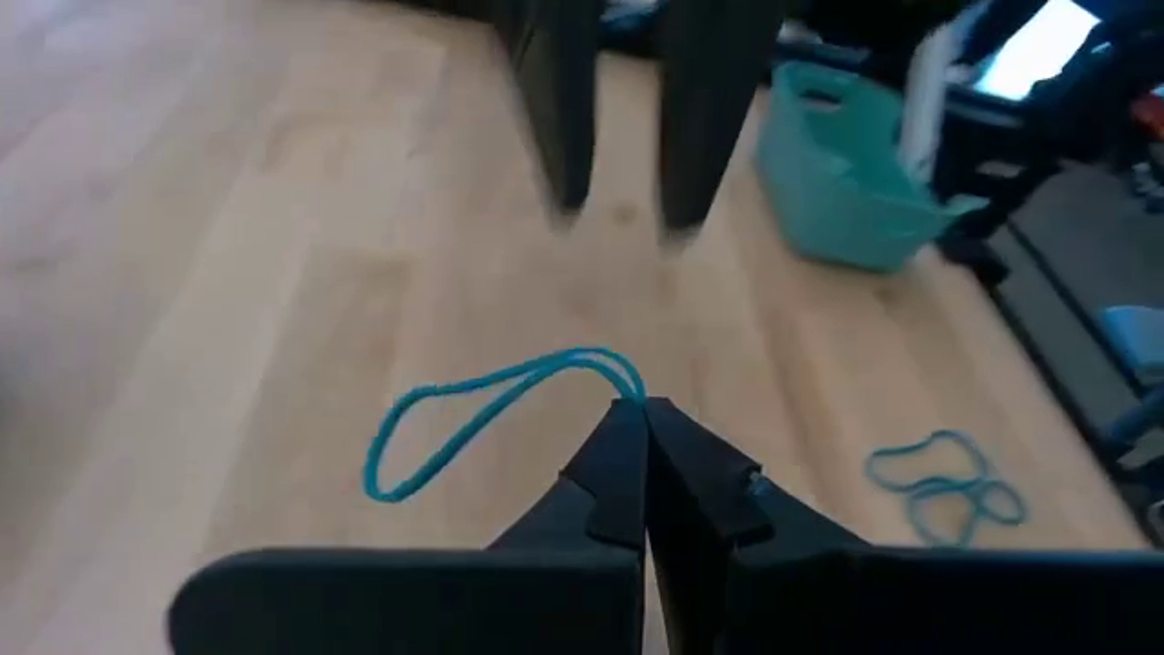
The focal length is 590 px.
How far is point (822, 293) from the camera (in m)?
0.357
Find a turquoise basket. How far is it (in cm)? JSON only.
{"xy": [859, 215], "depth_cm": 34.2}
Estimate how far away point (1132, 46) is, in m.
0.541
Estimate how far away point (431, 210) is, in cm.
32.1
